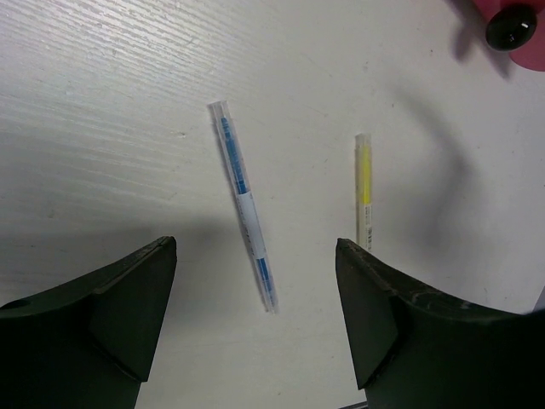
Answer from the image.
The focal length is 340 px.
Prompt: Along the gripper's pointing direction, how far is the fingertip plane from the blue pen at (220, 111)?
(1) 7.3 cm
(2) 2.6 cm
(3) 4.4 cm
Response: 1

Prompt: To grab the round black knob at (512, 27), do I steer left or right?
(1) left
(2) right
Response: 2

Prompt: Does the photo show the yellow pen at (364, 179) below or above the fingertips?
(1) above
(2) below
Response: 1

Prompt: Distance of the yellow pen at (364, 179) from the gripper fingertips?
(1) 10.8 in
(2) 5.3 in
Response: 2

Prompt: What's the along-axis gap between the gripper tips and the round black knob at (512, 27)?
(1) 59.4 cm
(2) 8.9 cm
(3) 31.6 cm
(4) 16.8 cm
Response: 4

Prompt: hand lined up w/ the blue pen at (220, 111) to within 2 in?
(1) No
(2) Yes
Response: 2

